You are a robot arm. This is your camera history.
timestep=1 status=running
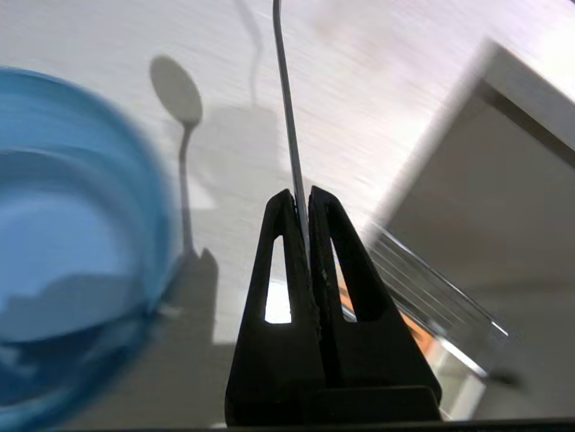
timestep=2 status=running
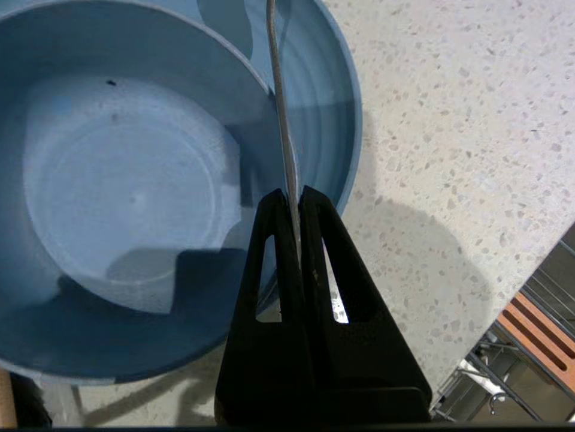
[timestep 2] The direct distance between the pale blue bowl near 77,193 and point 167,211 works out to 0.041 metres.
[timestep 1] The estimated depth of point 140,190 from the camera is 0.240 metres.
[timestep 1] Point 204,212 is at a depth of 0.260 metres.
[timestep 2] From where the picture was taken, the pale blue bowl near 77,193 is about 0.165 metres away.
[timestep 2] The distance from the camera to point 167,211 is 0.169 metres.
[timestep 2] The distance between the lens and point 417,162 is 0.186 metres.
